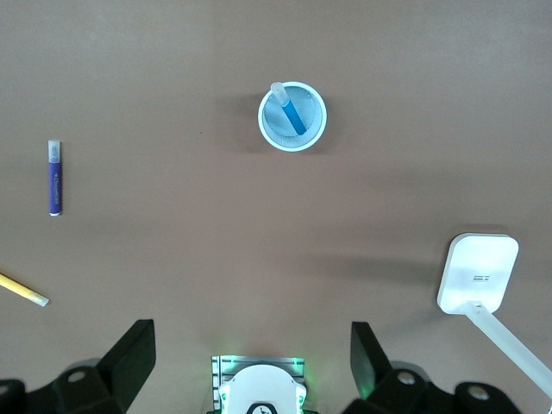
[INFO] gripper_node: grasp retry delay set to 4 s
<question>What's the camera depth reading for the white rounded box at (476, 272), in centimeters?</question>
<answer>60.7</answer>
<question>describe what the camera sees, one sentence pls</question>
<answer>A robot gripper's black fingers reach over a plain grey-beige surface with a pale blue cup holding a blue marker, a dark purple marker, a yellow marker at the left edge and a white rounded object with an arm on the right.</answer>
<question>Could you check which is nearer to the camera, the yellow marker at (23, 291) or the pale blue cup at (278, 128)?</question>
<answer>pale blue cup</answer>
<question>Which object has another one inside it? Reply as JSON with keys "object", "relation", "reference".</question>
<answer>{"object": "blue marker", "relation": "in", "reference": "pale blue cup"}</answer>
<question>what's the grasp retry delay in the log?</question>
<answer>4 s</answer>
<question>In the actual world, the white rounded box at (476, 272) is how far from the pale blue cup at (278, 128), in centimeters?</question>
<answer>44.5</answer>
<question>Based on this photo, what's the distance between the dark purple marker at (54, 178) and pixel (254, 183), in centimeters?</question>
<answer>33.5</answer>
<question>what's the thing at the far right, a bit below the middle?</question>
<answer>white rounded flat object with a long arm</answer>
